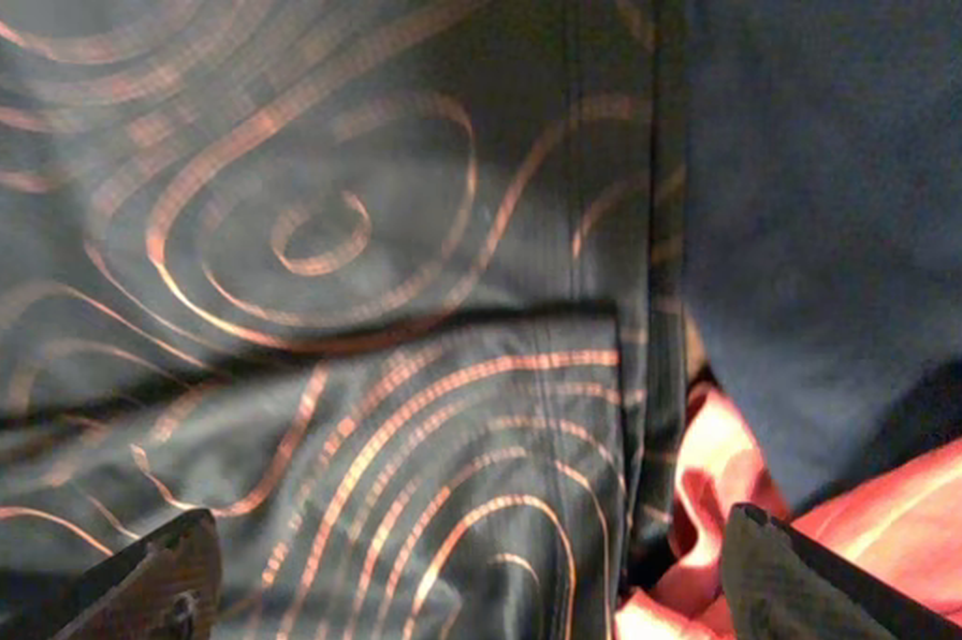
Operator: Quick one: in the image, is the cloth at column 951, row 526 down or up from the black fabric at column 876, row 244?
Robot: down
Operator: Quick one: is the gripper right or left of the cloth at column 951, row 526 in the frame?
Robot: left
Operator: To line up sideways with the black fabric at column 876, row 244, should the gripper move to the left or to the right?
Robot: right
